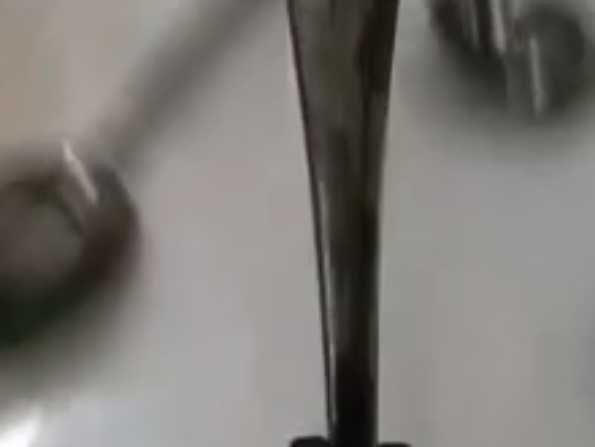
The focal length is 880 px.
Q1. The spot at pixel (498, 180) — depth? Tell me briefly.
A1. The camera is separated from the spot at pixel (498, 180) by 0.223 metres.

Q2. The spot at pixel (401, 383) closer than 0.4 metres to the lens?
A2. Yes

